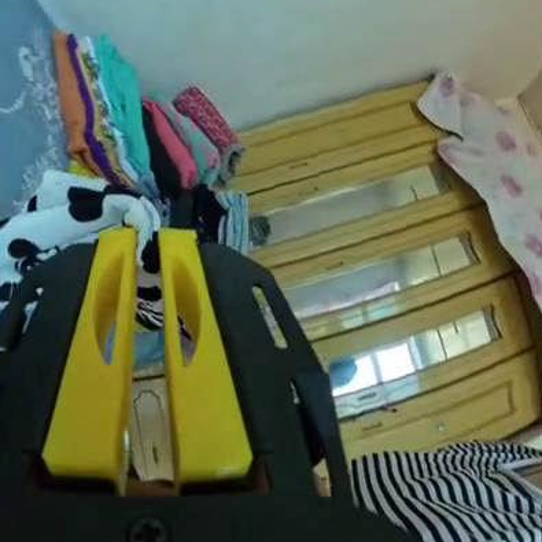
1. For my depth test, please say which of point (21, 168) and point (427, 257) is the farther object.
point (427, 257)
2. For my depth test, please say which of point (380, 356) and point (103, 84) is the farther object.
point (380, 356)
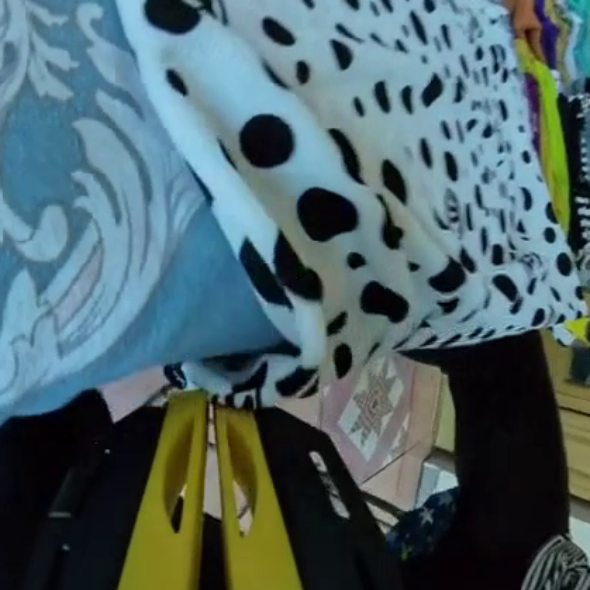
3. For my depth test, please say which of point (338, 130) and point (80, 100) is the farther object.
point (338, 130)
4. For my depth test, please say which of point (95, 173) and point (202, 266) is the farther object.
point (202, 266)
